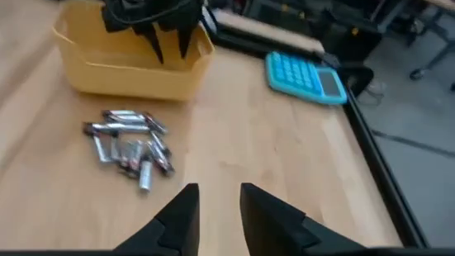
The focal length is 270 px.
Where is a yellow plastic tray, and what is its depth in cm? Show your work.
Position in the image: (113, 67)
Opposite edges: (55, 37), (202, 74)
Span in pixels = √((202 - 55)² + (74 - 37)²) = 152 px
Actual span ≈ 18.5 cm
Distance from the camera = focal length × actual span / span in pixels = 270 × 18.5 / 152 = 32.9 cm
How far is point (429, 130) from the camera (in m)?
2.38
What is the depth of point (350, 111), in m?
0.51
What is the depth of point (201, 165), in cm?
34.7
